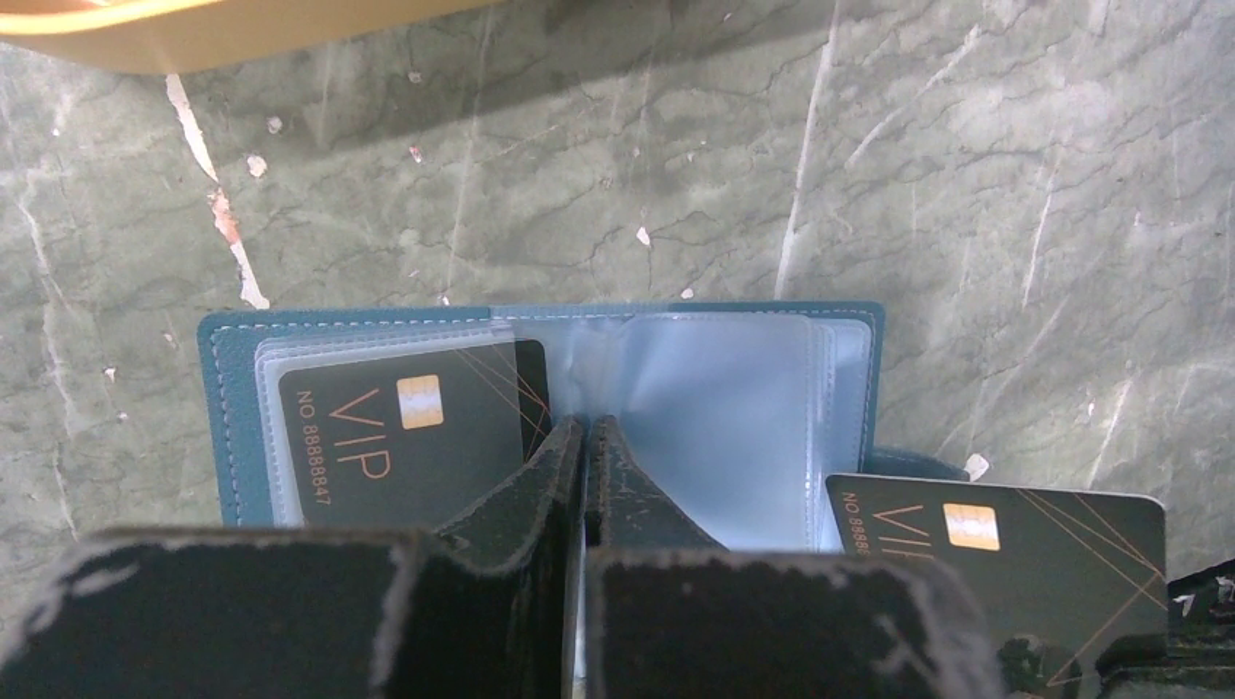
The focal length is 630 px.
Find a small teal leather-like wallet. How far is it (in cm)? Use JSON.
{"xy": [383, 407], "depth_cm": 13.2}
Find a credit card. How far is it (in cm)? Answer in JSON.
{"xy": [418, 425], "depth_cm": 13.4}
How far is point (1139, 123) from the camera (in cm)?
17.0
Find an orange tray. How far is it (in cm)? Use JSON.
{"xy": [121, 35], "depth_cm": 8.5}
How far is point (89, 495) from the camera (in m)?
0.132
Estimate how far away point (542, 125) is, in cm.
13.5
